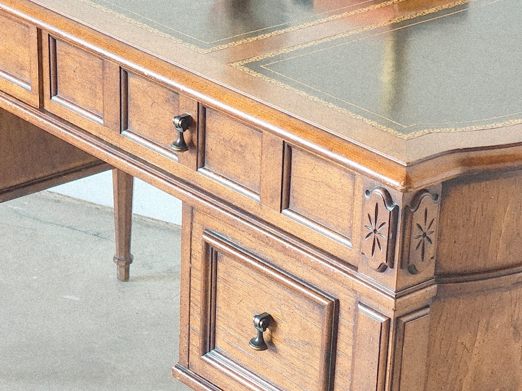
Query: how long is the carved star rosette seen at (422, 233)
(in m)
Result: 0.09m
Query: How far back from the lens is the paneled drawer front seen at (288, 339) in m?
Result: 2.19m
